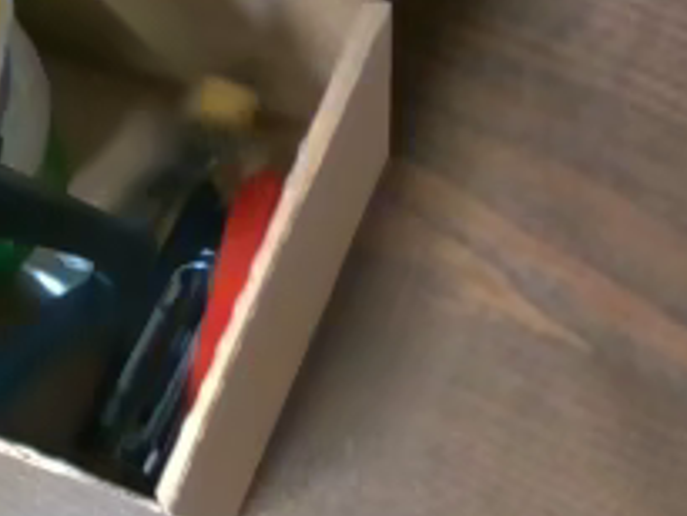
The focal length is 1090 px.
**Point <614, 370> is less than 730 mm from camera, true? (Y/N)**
Y

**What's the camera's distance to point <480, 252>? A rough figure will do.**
35 cm

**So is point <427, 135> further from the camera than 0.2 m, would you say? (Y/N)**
Y

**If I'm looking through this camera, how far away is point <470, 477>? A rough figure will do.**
33 cm

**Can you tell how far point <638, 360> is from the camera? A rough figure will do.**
34 cm

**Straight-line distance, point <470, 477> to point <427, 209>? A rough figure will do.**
9 cm

